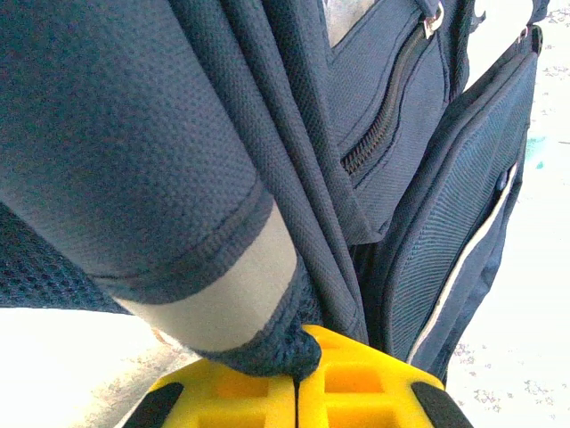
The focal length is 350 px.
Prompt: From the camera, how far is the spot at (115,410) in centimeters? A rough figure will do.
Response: 17 cm

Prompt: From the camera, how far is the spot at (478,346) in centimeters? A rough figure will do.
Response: 71 cm

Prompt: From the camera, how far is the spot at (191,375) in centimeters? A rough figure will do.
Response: 7 cm

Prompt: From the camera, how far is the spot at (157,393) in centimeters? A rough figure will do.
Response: 6 cm

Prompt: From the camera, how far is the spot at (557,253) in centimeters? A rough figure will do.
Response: 66 cm

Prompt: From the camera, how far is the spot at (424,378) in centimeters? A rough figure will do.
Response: 6 cm

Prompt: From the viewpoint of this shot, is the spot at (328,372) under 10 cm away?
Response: yes

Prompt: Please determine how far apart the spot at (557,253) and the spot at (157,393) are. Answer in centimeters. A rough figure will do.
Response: 81 cm

